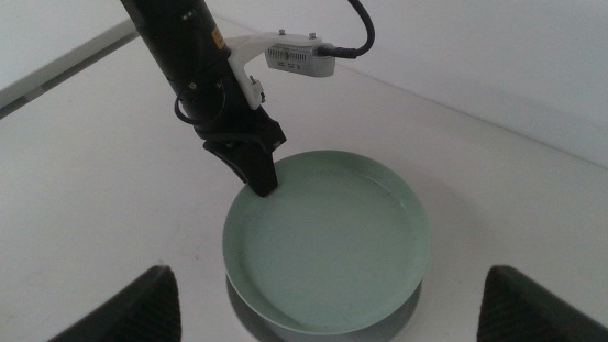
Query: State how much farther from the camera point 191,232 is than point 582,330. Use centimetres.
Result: Roughly 44.7 centimeters.
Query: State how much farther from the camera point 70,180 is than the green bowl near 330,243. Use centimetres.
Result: Roughly 12.3 centimeters.
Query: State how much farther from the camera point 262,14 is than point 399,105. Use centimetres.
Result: Roughly 12.0 centimeters.
